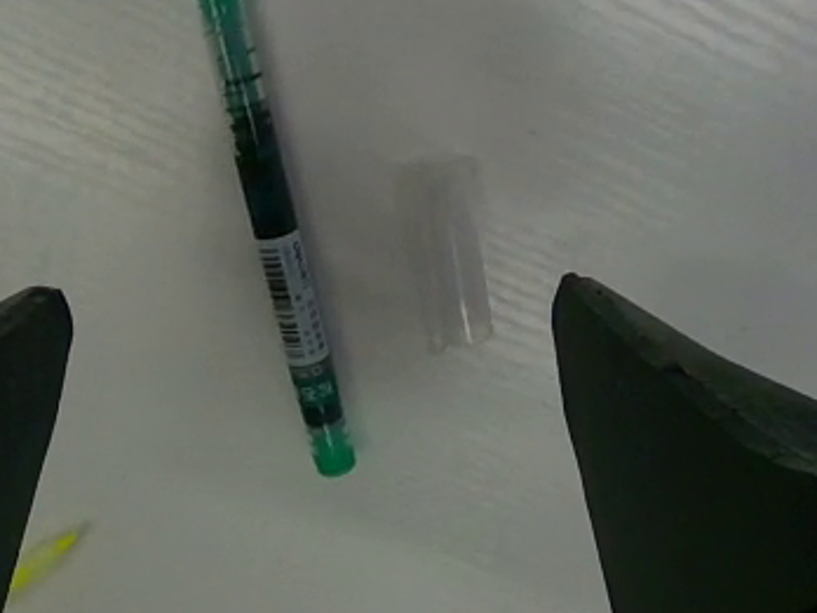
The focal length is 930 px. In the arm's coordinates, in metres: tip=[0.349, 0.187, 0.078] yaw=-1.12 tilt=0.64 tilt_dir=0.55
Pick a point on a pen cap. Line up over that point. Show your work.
Pen cap: at (435, 186)
Spot straight below the gripper: (337, 214)
Gap right in the image: about 0.021 m
Gap up in the image: about 0.006 m
Image right, in the arm's axes = (cos(yaw), sin(yaw)) = (cos(-1.12), sin(-1.12)) = (0.436, -0.900)
Image up, in the arm's axes = (-sin(yaw), cos(yaw)) = (0.900, 0.436)
Move = gap right * image right + gap up * image up = 0.021 * (0.436, -0.900) + 0.006 * (0.900, 0.436) = (0.015, -0.016) m
New position = tip + move = (0.349, 0.187) + (0.015, -0.016) = (0.364, 0.171) m
Length of the move = sqrt(0.015^2 + (-0.016)^2) = 0.022 m
Lined up to begin with (within 0.02 m)? 0.022 >= 0.02, so no
